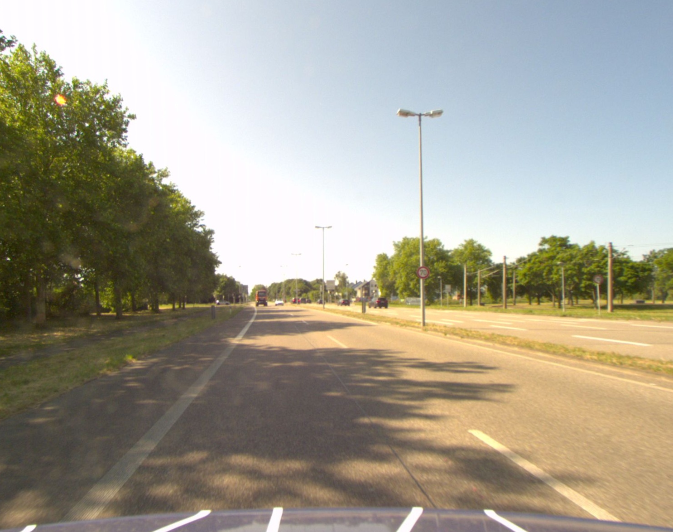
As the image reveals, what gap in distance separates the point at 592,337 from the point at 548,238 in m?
54.6

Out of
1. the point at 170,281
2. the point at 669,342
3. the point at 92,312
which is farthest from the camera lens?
the point at 92,312

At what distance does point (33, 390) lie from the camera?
22.6 ft

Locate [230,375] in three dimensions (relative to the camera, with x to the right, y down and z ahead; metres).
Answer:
(-2.38, 2.40, 8.61)

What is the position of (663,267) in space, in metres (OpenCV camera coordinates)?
(56.28, 0.68, 82.12)

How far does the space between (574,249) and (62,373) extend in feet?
224

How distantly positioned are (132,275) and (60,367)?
48.5 feet

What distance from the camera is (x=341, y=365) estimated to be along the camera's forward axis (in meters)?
9.88

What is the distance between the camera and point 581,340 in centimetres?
1687

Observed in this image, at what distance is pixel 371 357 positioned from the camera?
11.2 m

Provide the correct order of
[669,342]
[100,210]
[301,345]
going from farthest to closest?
[100,210], [669,342], [301,345]

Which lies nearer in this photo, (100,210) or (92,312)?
(100,210)

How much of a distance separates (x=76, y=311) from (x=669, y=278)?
98531 mm

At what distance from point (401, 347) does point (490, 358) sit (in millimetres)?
3112

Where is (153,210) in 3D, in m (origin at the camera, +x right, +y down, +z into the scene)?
(-12.46, -3.74, 26.64)

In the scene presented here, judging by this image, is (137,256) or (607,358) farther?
(137,256)

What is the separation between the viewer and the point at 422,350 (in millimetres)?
12593

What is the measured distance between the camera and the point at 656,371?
361 inches

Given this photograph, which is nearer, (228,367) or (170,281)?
(228,367)

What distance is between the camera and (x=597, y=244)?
5743 centimetres

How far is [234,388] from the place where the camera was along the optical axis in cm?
737

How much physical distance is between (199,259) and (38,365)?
138ft

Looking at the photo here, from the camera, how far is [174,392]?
277 inches
